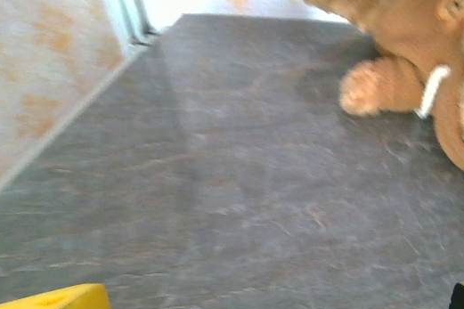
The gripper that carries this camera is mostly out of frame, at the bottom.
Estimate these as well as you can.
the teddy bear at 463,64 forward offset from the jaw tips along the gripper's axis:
16.3 cm
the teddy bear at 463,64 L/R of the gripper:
right
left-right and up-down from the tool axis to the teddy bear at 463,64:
11.9 cm to the right / 3.7 cm up
